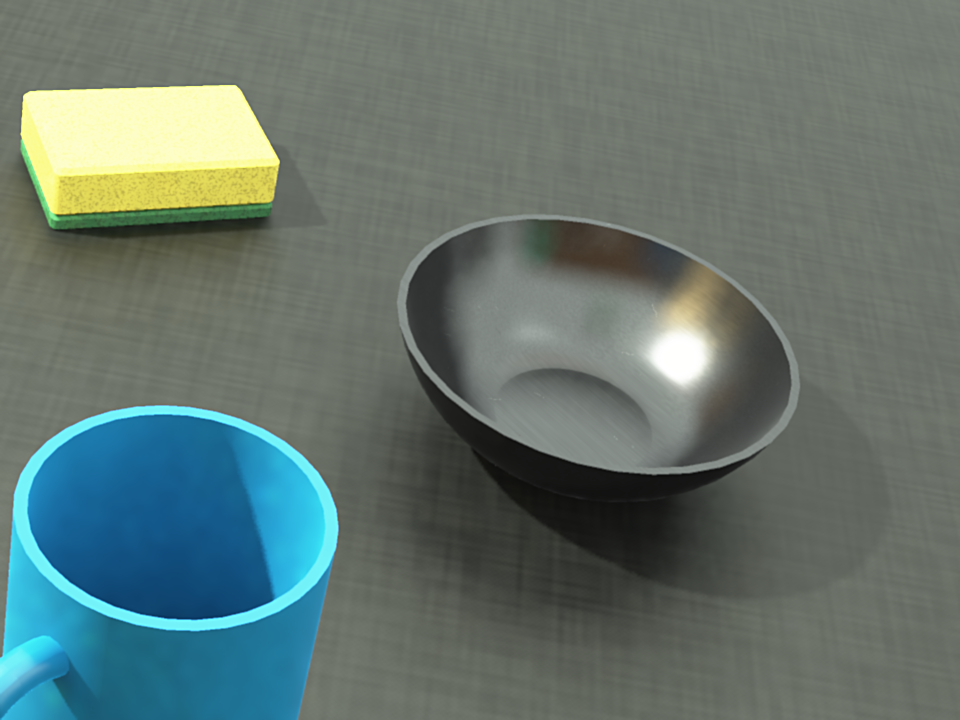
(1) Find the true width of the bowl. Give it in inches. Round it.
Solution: roughly 5 inches
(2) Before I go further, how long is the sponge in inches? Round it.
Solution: roughly 4 inches
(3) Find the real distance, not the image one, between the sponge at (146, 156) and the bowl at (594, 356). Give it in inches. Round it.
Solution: roughly 7 inches
